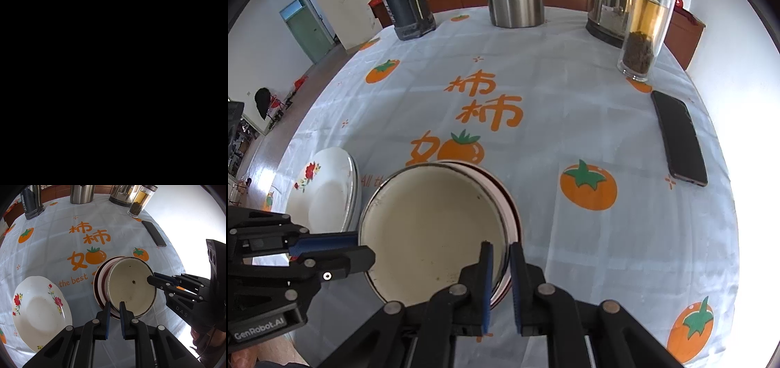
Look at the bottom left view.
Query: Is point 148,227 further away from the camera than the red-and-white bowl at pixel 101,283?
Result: yes
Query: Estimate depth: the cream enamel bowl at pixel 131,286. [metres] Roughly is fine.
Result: The cream enamel bowl at pixel 131,286 sits about 0.18 metres away.
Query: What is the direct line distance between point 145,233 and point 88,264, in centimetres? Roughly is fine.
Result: Close to 28 centimetres.
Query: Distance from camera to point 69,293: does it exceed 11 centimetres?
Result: yes
